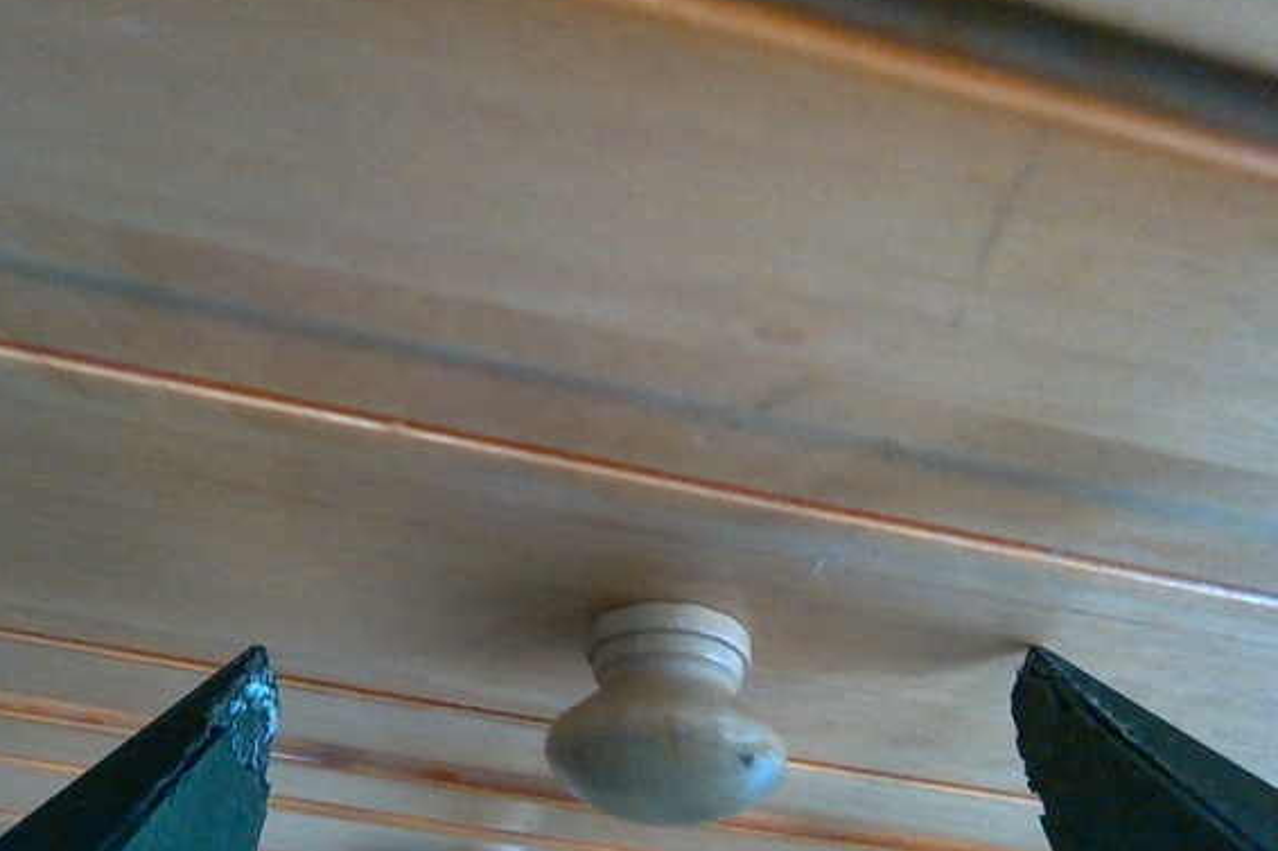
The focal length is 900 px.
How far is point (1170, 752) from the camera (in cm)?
8.0
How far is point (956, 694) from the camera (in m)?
0.110
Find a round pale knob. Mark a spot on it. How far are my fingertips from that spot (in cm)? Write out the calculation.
Where the fingertips would meet: pixel (628, 666), depth ≈ 10.0 cm
Round pale knob: pixel (658, 748), depth ≈ 8.7 cm
Forward = object depth - fingertip depth = 8.7 - 10.0 = -1.3 cm
Right of the fingertips ≈ 0.2 cm
Down from the fingertips ≈ 0.5 cm
Distance = √(forward² + right² + down²) = √((-1.3)² + 0.2² + 0.5²) = 1.4 cm
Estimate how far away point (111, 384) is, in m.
0.074
